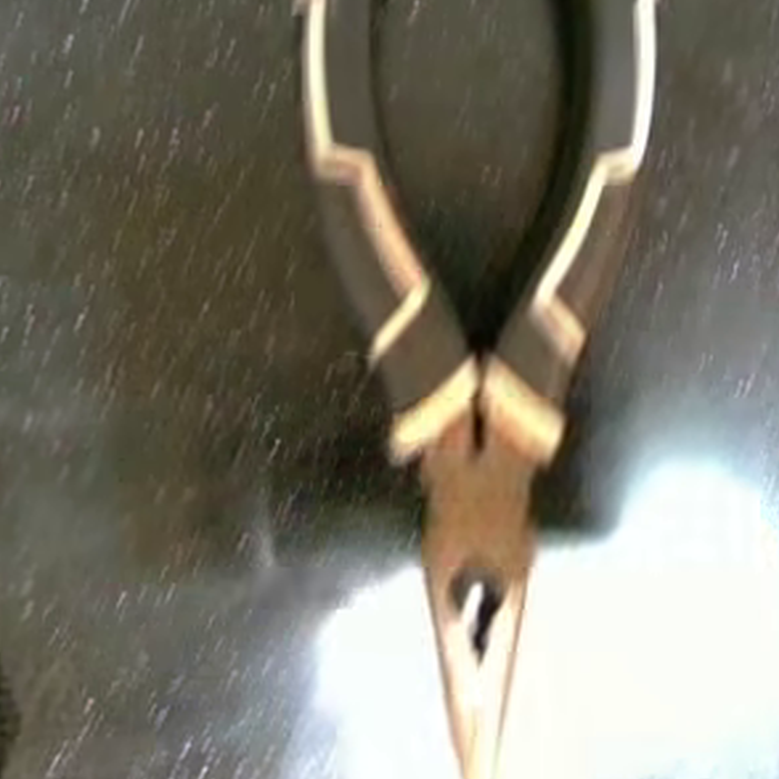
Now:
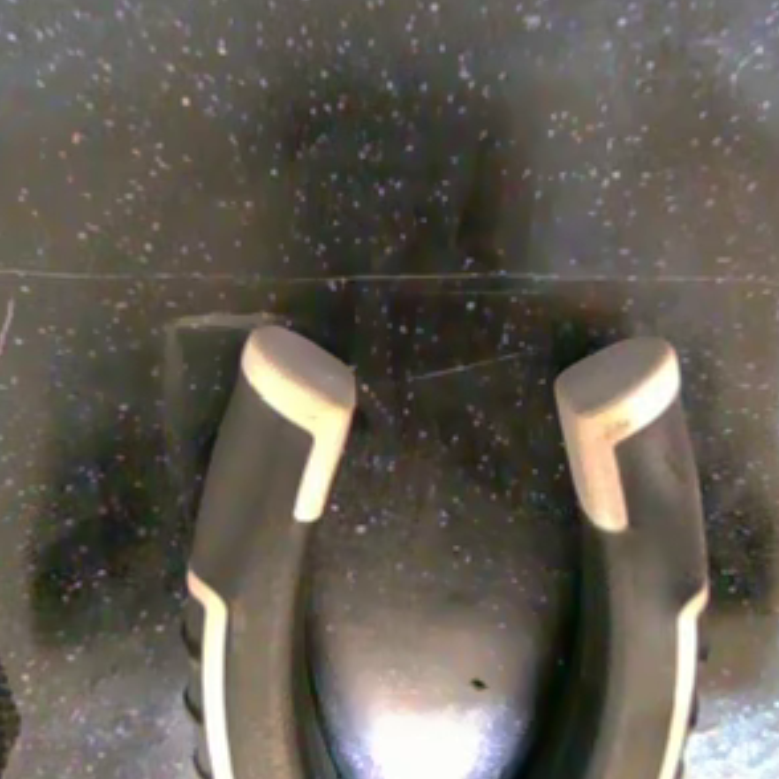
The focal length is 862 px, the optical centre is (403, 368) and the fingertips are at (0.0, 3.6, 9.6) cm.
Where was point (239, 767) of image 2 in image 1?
[334, 111]
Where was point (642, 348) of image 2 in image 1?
out of view
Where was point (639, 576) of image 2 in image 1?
out of view
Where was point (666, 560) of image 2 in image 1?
out of view
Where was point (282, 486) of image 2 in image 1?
out of view
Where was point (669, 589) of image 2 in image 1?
out of view
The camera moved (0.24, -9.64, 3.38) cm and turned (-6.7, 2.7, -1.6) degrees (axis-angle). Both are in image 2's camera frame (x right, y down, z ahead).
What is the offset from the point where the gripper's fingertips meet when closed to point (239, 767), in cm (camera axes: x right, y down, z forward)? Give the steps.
In image 1: (334, 111)
Lens distortion: small
Corrected for the turn = (334, 111) rotated by (6.7, -2.7, 1.6) degrees = (298, -7)
Shift in y = -7 - 767 = -774 px
Pixels from centre = -7 - 368 = -375 px
Depth = (focal length * move down - pixels from centre * move ahead) / shift = (862 * (-9.64) - (-375) * 3.38) / (-774) = (-8309.68 - (-1267.5)) / (-774) = -7042.18 / (-774) = 9.1 cm
Right of the camera = (x - centre x) * depth / focal length = (239 - 403) * 9.1 / 862 = -1.7 cm
Down from the camera = (y - centre y) * depth / focal length = (767 - 368) * 9.1 / 862 = 4.2 cm
Offset = (right, down, depth) - fingertips = (-1.7, 4.2, 9.1) - (0.0, 3.6, 9.6) = (-1.7, 0.6, -0.5) cm
Is that point where the fingertips would close? yes
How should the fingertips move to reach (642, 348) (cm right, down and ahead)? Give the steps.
In image 1: out of view, so can't triangulate
Depth ≈ 9.0 cm
Right of the camera = (x - centre x) * depth / focal length = (642 - 403) * 9.0 / 862 = 2.5 cm
Down from the camera = (y - centre y) * depth / focal length = (348 - 368) * 9.0 / 862 = -0.2 cm
Offset = (right, down, depth) - fingertips = (2.5, -0.2, 9.0) - (0.0, 3.6, 9.6) = (2.5, -3.8, -0.6) cm
Is that point where the fingertips would close? no
